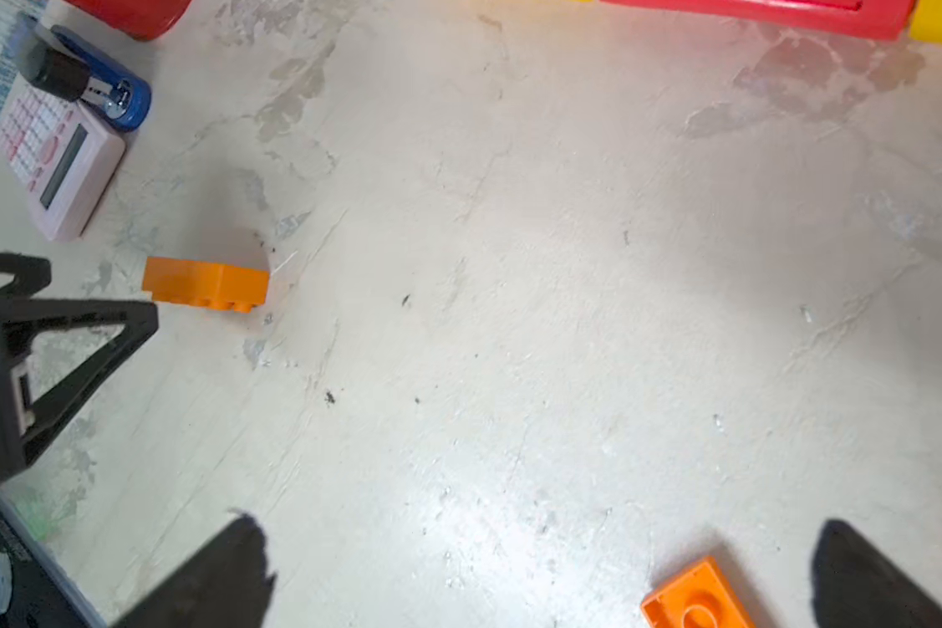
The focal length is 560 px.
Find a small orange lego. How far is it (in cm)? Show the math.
Pixel: (200, 283)
Edges: (143, 277), (266, 293)
Size in the image = sqrt((266 - 143)^2 + (293 - 277)^2) = 124 px
True size ≈ 7.1 cm
Depth = focal length * true size / size in the image = 560 * 7.1 / 124 = 32.1 cm
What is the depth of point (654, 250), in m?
0.253
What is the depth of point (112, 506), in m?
0.349
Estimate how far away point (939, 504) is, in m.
0.199
